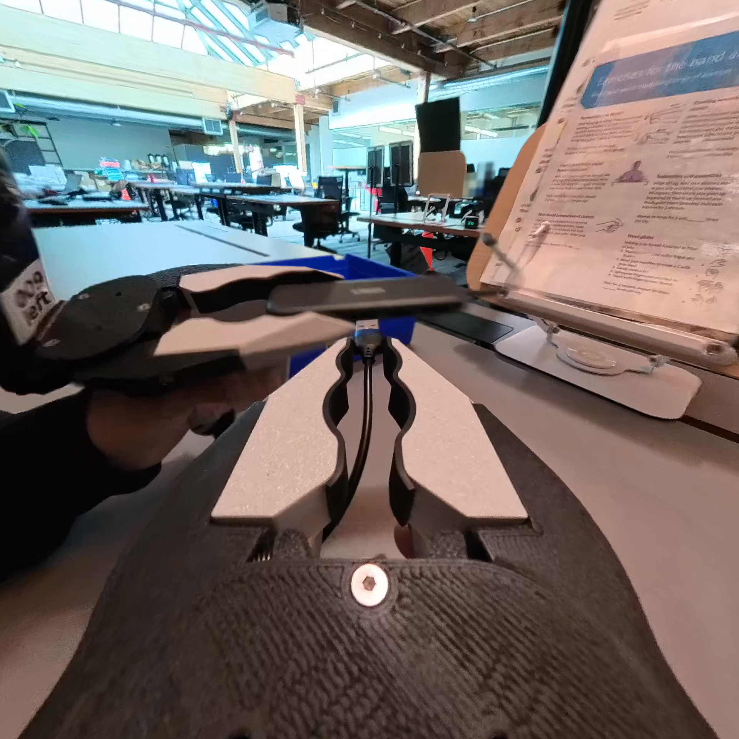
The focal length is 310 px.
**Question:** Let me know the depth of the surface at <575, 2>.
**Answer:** Roughly 56.7 cm from the viewpoint.

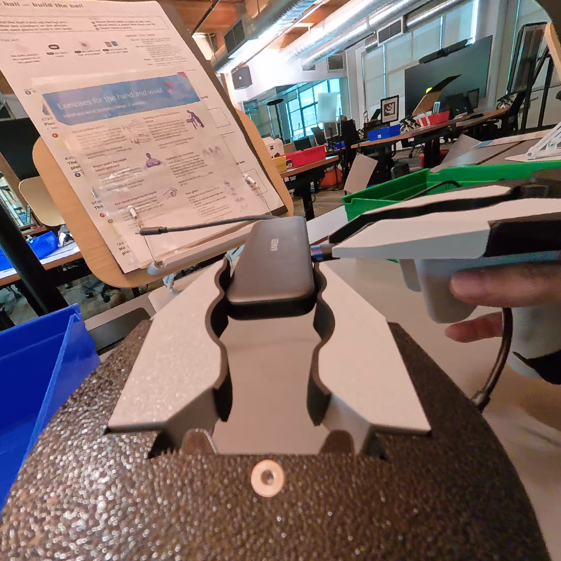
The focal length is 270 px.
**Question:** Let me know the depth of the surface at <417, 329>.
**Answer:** Roughly 29.8 cm from the viewpoint.

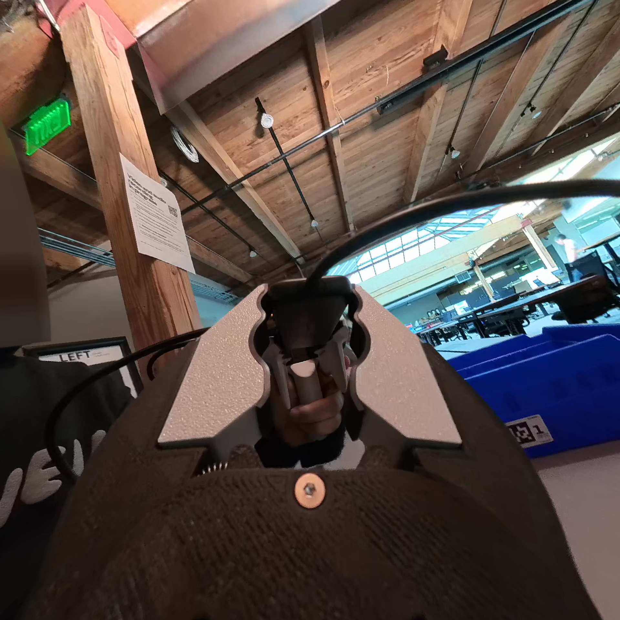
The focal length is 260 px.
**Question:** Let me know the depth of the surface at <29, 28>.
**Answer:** Roughly 128.0 cm from the viewpoint.

